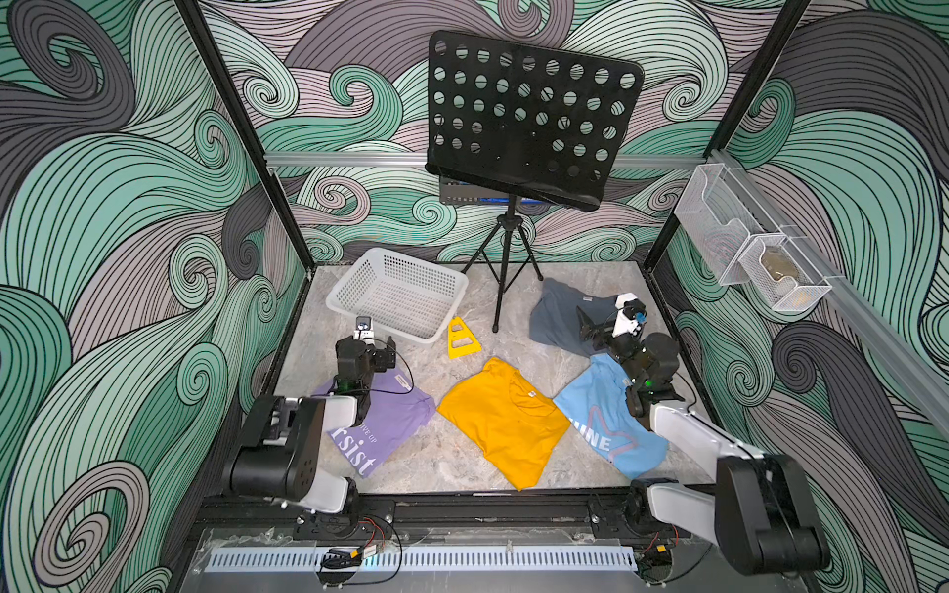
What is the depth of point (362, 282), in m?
1.116
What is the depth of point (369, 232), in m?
1.183
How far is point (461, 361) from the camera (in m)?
0.995
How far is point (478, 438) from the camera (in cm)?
83.9
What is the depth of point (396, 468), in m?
0.816
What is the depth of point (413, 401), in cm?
90.5
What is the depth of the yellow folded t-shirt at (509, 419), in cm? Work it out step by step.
Actual span ~ 27.5 cm
Opposite edges: (468, 378), (550, 460)
Span in pixels = sqrt((550 - 468)**2 + (460 - 378)**2) = 116 px
Focal length ~ 360 px
Depth = focal length * actual span / span in pixels = 360 * 27.5 / 116 = 85.3 cm
